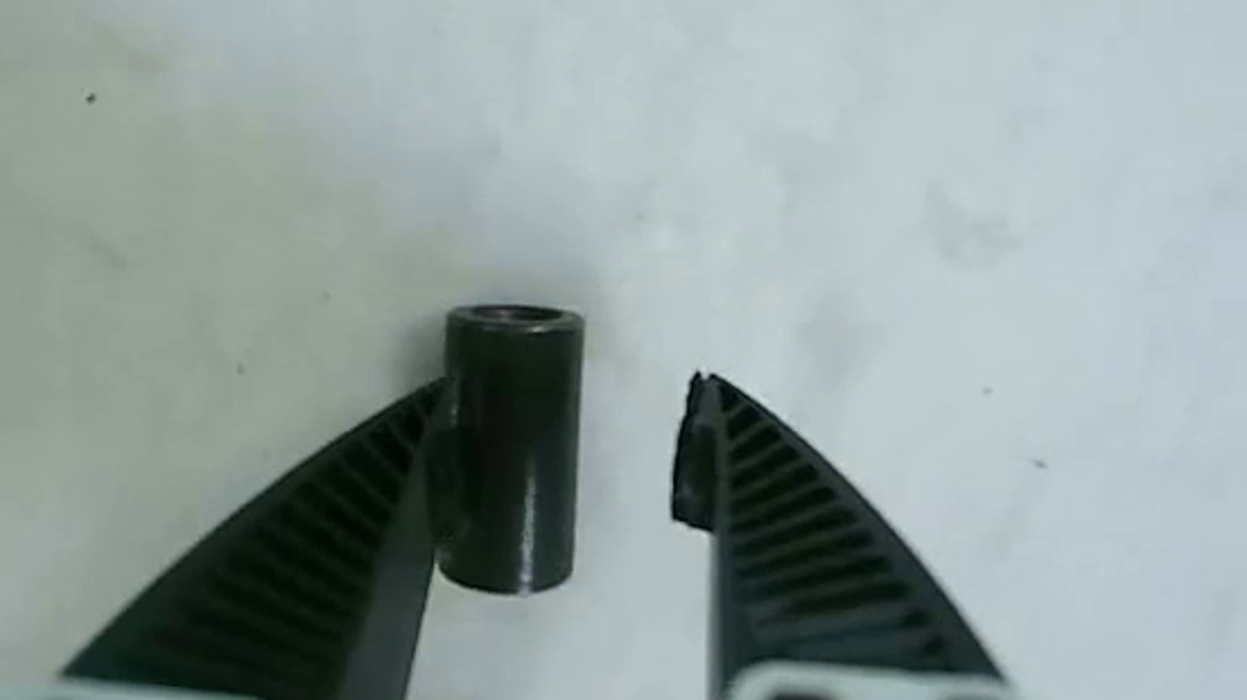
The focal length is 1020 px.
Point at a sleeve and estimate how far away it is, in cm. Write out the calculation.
Position in the image: (513, 466)
Edge pixels: (440, 447), (576, 452)
Size in pixels = √((576 − 440)² + (452 − 447)²) = 136 px
Real size ≈ 1.6 cm
Distance from the camera = focal length × real size / size in pixels = 1020 × 1.6 / 136 = 12.0 cm
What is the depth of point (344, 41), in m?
0.131
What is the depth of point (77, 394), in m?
0.133
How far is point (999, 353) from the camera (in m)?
0.147
